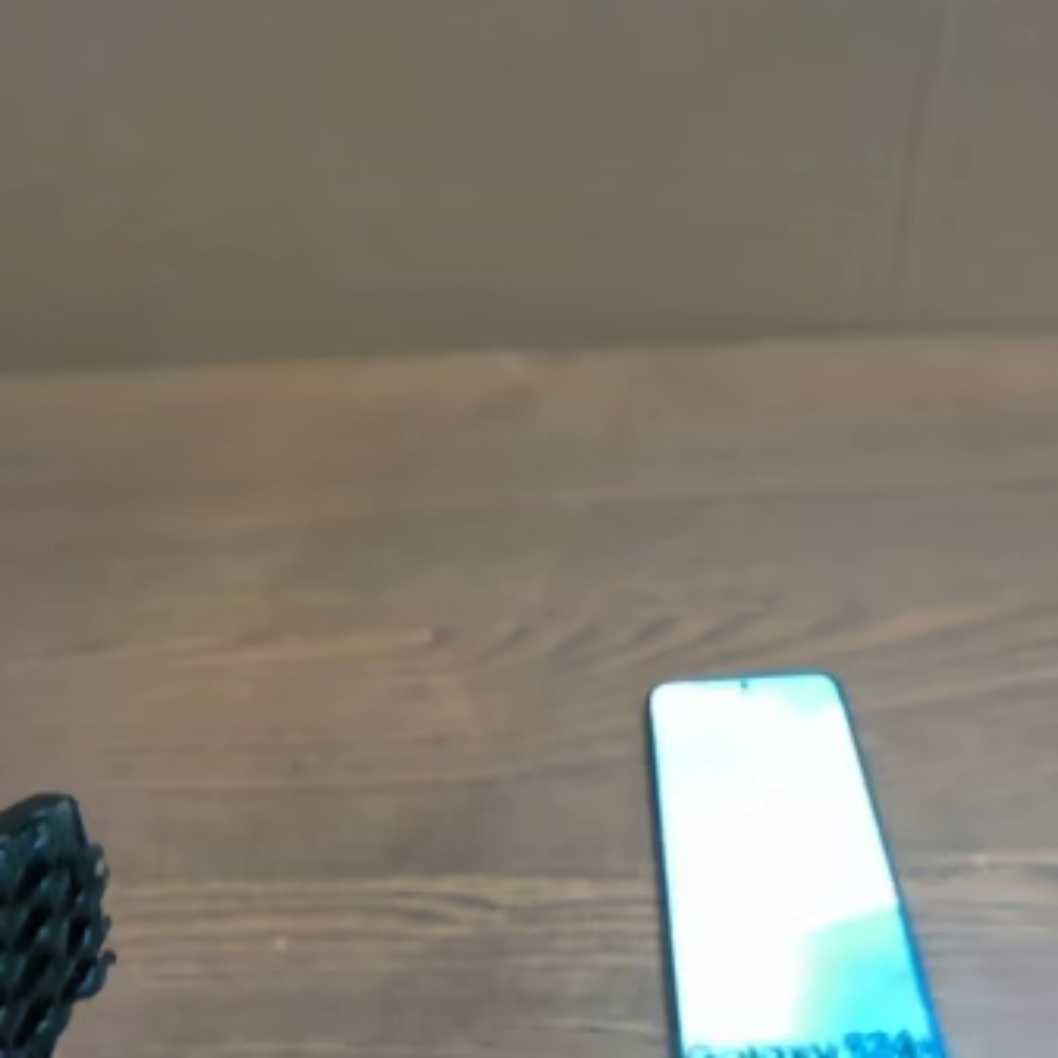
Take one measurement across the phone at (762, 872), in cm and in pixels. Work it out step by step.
True span ≈ 7.4 cm
Edge pixels: (664, 881), (889, 862)
Apparent span = sqrt((889 - 664)^2 + (881 - 862)^2) = 226 px
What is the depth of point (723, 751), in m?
0.371
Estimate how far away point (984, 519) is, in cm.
48.2
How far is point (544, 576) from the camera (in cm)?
46.7
